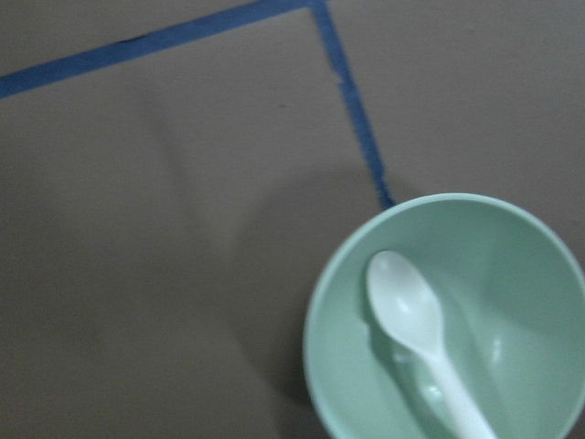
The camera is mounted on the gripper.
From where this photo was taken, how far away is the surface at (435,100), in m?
0.243 m
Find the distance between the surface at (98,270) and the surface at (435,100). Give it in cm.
20.7 cm
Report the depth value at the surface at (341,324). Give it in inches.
9.2 in
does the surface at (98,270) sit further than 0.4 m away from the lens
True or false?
false
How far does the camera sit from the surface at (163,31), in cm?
22.2 cm
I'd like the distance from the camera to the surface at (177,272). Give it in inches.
9.0 in
